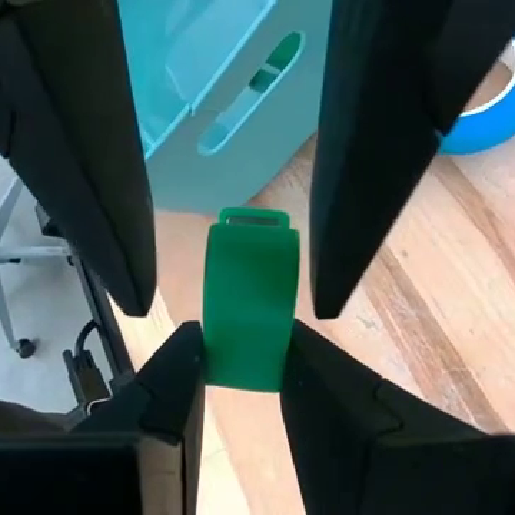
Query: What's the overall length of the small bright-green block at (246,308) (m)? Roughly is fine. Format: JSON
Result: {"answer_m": 0.04}
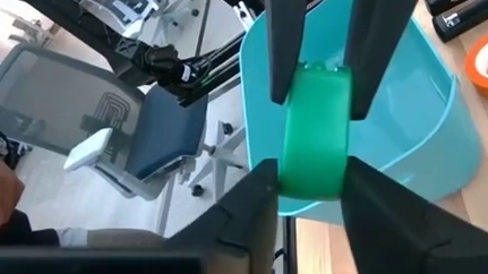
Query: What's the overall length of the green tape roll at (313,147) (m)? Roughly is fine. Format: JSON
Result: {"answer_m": 0.04}
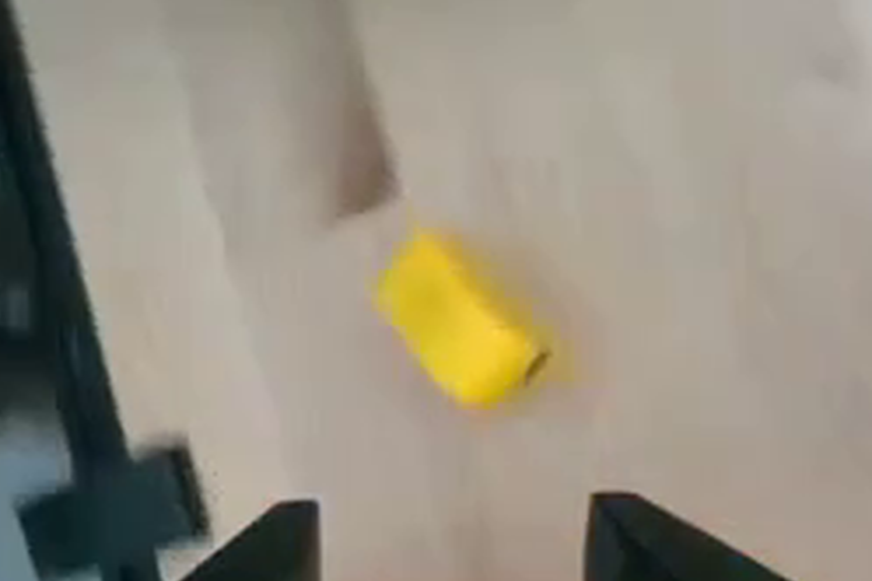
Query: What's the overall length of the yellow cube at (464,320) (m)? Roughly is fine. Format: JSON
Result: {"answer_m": 0.04}
